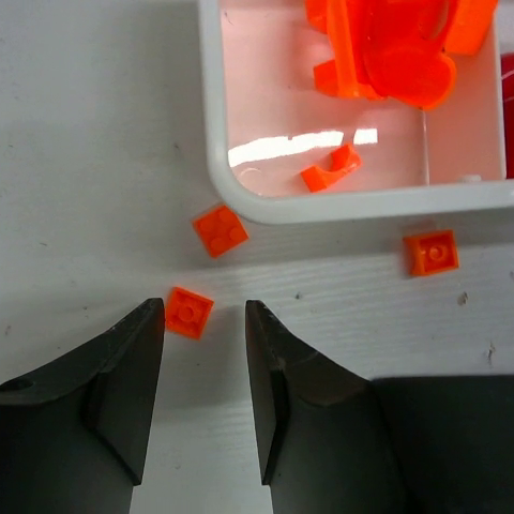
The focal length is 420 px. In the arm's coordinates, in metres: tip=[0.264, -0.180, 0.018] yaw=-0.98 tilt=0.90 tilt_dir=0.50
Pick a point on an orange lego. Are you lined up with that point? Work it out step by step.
Orange lego: pixel (189, 310)
Spot straight below the gripper: (208, 306)
Offset right in the picture ~ -0.007 m
Offset up in the picture ~ -0.001 m
Picture right, in the arm's axes = (cos(yaw), sin(yaw)) = (cos(-0.98), sin(-0.98)) = (0.557, -0.830)
Picture up, in the arm's axes = (-sin(yaw), cos(yaw)) = (0.830, 0.557)
Move = offset right * picture right + offset up * picture up = -0.007 * (0.557, -0.830) + (-0.001) * (0.830, 0.557) = (-0.005, 0.005) m
Goal = tip + move = (0.264, -0.180) + (-0.005, 0.005) = (0.259, -0.175) m
Distance to move = sqrt((-0.005)**2 + 0.005**2) = 0.007 m
Lined up (within 0.02 m)? 0.007 < 0.02, so yes
